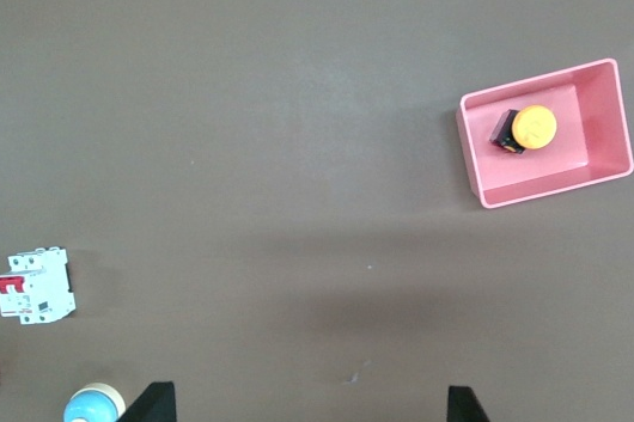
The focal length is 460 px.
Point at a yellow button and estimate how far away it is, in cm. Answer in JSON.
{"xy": [532, 128], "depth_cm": 41.5}
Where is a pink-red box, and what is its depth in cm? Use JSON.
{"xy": [589, 152], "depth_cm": 49.3}
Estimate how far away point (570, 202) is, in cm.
50.4
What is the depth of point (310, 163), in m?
0.509
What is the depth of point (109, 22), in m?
0.496
